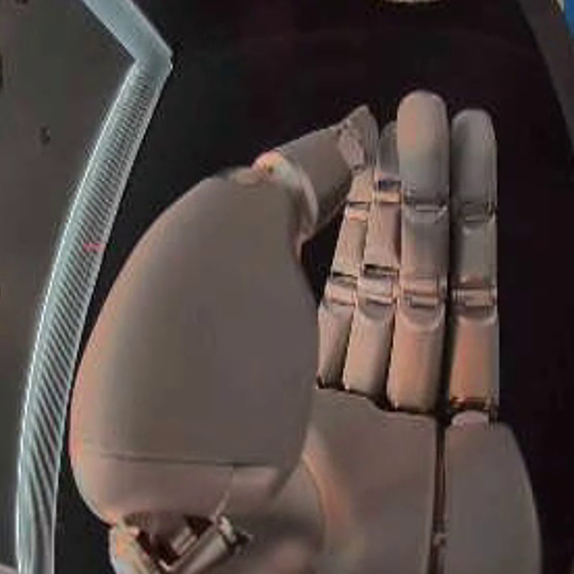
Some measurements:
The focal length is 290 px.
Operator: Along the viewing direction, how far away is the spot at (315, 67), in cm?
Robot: 82.6 centimetres
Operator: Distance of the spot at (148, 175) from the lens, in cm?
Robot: 132.9 centimetres
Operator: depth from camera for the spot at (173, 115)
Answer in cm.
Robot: 133.9 centimetres
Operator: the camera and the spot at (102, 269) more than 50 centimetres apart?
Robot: yes
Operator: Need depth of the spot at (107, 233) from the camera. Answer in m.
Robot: 1.341 metres
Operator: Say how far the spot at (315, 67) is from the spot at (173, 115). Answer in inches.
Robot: 35.6 inches
